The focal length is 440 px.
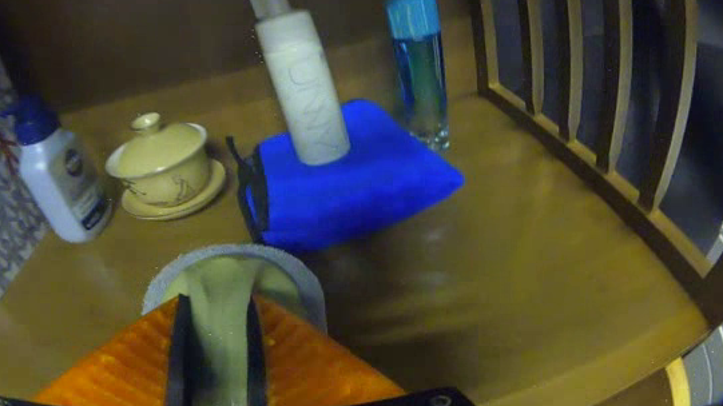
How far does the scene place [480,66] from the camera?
39.7cm

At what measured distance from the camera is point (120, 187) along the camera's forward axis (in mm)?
355

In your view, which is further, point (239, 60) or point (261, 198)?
point (239, 60)

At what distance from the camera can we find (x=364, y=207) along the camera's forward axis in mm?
288

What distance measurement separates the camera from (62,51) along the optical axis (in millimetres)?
308

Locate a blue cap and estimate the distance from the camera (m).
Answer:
(34, 122), 0.237 m

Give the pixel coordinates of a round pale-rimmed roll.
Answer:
(229,266)

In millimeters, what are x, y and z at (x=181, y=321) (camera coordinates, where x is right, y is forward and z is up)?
(-51, 123, -44)

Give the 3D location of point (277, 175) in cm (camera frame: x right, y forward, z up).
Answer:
(-6.2, 31.8, 2.3)

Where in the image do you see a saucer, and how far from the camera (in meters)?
[209, 194], 0.317 meters

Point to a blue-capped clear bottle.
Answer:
(421,68)

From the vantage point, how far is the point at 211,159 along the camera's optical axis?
0.345 m

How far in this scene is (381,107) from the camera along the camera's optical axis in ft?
1.352

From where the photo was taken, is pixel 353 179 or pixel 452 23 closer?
pixel 353 179

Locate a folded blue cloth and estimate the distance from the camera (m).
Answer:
[366, 188], 0.295 m

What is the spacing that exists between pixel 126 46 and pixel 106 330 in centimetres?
27.9

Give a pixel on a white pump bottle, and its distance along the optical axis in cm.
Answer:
(300, 82), 29.9 cm

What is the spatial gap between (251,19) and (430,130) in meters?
0.185

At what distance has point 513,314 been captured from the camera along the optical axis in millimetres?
219

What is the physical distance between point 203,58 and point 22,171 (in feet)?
0.641

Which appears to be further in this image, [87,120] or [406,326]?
[87,120]

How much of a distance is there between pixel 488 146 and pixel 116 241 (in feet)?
1.006

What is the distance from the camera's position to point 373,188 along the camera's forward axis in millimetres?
295
